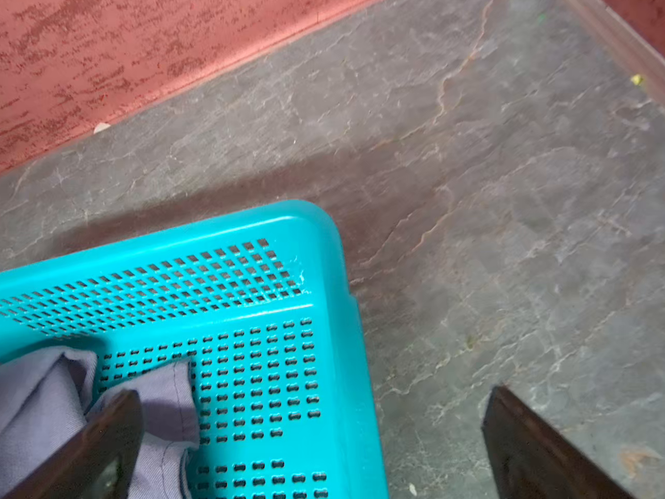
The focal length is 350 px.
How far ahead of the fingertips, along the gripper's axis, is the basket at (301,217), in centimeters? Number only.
13.6
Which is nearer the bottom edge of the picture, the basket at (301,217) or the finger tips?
the finger tips
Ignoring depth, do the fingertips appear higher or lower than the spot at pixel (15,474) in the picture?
higher
